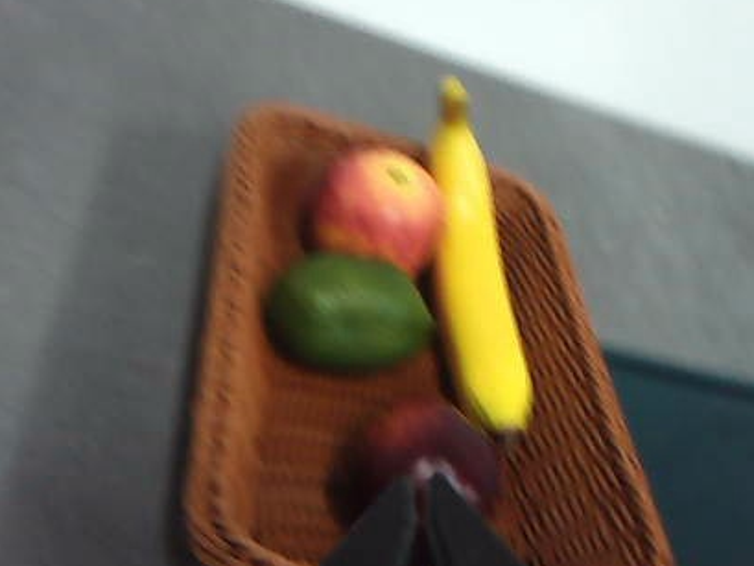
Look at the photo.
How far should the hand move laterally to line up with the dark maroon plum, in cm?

Right 0.3 centimetres

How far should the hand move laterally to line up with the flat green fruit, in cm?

Left 3.4 centimetres

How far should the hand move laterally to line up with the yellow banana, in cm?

Right 3.0 centimetres

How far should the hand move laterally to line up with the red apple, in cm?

Left 2.3 centimetres

